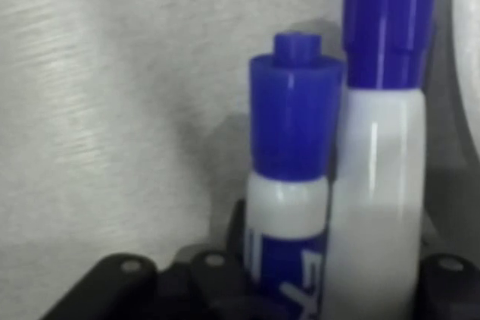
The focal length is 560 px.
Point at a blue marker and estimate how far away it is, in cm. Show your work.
Location: (294, 76)
Edges: (247, 186), (328, 195)
Apparent span = √((328 - 247)² + (195 - 186)²) = 81 px
Actual span ≈ 1.8 cm
Depth = focal length × actual span / apparent span = 560 × 1.8 / 81 = 12.4 cm
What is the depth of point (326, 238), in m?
0.131
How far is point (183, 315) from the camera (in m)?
0.121
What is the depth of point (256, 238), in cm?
13.2
